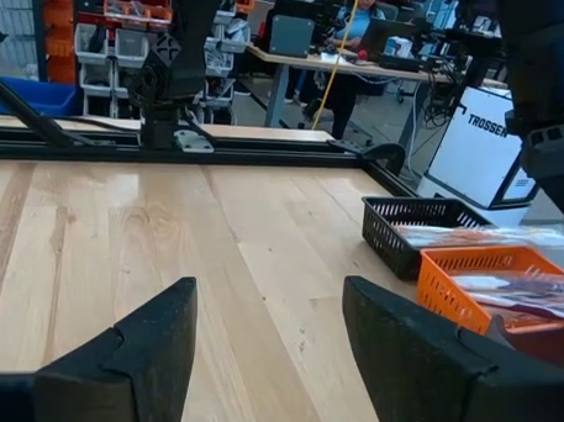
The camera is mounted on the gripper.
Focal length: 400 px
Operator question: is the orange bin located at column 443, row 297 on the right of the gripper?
Yes
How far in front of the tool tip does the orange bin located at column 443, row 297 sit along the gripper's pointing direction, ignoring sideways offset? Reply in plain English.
Looking down the gripper's axis, the fingertips are behind the orange bin located at column 443, row 297 by 235 millimeters.
